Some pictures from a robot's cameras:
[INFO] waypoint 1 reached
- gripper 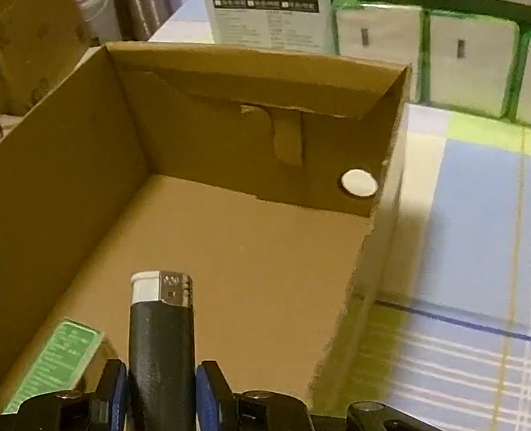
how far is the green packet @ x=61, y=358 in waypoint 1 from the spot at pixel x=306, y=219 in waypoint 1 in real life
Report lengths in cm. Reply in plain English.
The spot at pixel x=306, y=219 in waypoint 1 and the green packet @ x=61, y=358 in waypoint 1 are 20.1 cm apart.
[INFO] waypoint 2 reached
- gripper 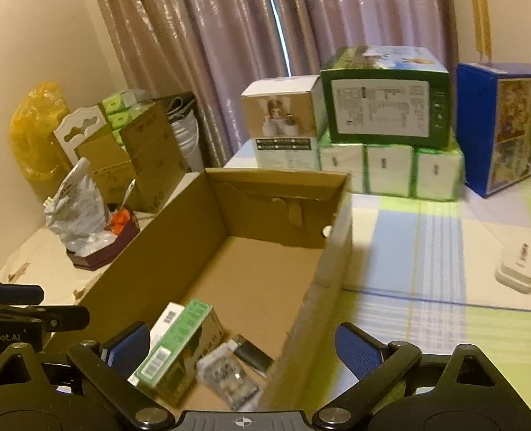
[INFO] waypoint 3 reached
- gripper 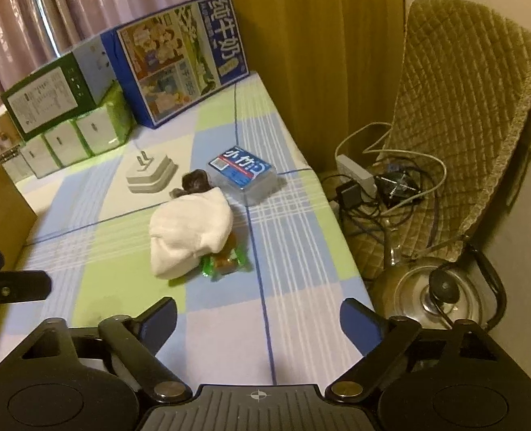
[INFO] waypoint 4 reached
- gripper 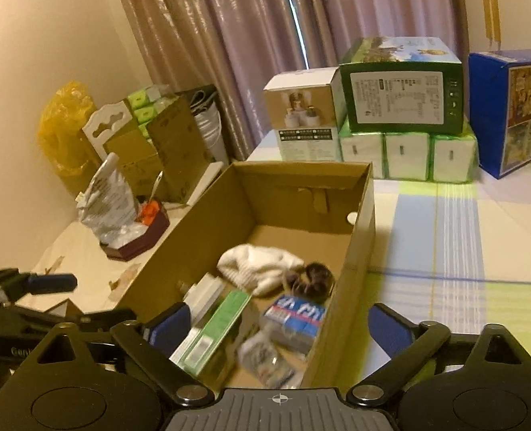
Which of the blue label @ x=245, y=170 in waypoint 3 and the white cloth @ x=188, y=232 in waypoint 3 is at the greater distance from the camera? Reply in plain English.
Looking at the blue label @ x=245, y=170 in waypoint 3 and the white cloth @ x=188, y=232 in waypoint 3, the one further back is the blue label.
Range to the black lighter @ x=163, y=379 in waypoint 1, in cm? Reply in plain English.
Seen from the camera, the black lighter @ x=163, y=379 in waypoint 1 lies at a depth of 13.8 cm.
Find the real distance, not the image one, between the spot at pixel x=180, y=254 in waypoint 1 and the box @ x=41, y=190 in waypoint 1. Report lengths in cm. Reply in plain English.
The Euclidean distance from the spot at pixel x=180, y=254 in waypoint 1 to the box @ x=41, y=190 in waypoint 1 measures 11.1 cm.
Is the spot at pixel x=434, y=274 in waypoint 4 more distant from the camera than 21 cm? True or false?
true
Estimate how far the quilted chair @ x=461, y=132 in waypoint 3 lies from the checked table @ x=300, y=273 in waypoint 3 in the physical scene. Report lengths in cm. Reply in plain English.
The vector from the checked table @ x=300, y=273 in waypoint 3 to the quilted chair @ x=461, y=132 in waypoint 3 has a length of 52.8 cm.
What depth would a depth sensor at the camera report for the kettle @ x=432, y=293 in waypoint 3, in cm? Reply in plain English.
The depth of the kettle @ x=432, y=293 in waypoint 3 is 35.9 cm.
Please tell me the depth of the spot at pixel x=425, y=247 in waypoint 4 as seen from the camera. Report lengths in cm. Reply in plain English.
The spot at pixel x=425, y=247 in waypoint 4 is at a depth of 39.3 cm.
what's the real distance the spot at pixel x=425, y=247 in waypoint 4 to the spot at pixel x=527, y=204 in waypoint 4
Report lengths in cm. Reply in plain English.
From the spot at pixel x=425, y=247 in waypoint 4 to the spot at pixel x=527, y=204 in waypoint 4 it is 23.7 cm.
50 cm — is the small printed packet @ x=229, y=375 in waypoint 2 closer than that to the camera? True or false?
true
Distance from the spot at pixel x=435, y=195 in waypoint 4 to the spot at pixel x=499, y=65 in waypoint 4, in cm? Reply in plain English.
As the crow flies, the spot at pixel x=499, y=65 in waypoint 4 to the spot at pixel x=435, y=195 in waypoint 4 is 26.6 cm.
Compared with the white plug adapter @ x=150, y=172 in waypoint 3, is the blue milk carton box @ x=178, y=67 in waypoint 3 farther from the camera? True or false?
true
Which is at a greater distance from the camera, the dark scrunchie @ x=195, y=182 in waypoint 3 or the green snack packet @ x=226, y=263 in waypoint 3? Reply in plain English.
Between the green snack packet @ x=226, y=263 in waypoint 3 and the dark scrunchie @ x=195, y=182 in waypoint 3, the one that lies farther from the camera is the dark scrunchie.
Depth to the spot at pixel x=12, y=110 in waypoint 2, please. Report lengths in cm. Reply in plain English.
The spot at pixel x=12, y=110 in waypoint 2 lies at roughly 114.1 cm from the camera.
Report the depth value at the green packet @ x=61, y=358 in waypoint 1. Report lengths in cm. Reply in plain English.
Relative to the camera, the green packet @ x=61, y=358 in waypoint 1 sits at a depth of 24.3 cm.
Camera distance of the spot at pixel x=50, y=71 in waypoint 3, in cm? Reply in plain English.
Relative to the camera, the spot at pixel x=50, y=71 in waypoint 3 sits at a depth of 41.0 cm.
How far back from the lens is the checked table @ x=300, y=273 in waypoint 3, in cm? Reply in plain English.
The distance from the camera to the checked table @ x=300, y=273 in waypoint 3 is 28.5 cm.
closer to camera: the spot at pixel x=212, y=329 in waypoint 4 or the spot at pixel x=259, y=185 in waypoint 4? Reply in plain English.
Looking at the spot at pixel x=212, y=329 in waypoint 4 and the spot at pixel x=259, y=185 in waypoint 4, the camera sits closer to the spot at pixel x=212, y=329 in waypoint 4.
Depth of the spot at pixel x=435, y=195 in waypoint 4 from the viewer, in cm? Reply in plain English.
The camera sees the spot at pixel x=435, y=195 in waypoint 4 at a depth of 46.4 cm.
